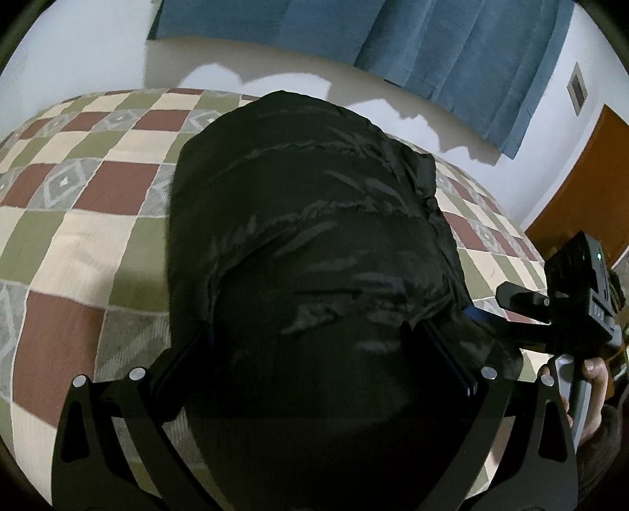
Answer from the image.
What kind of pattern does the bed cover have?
A checked patchwork of coloured blocks
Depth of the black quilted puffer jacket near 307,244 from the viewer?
113 mm
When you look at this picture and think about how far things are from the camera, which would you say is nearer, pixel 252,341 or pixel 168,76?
pixel 252,341
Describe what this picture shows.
A dark puffy garment lies on a bed in a room, with black gripper jaws in the foreground and a hand holding another device at the right.
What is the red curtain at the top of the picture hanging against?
The curtain is blue rather than red, and it hangs against a white wall.
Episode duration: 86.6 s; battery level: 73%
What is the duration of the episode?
86.6 s
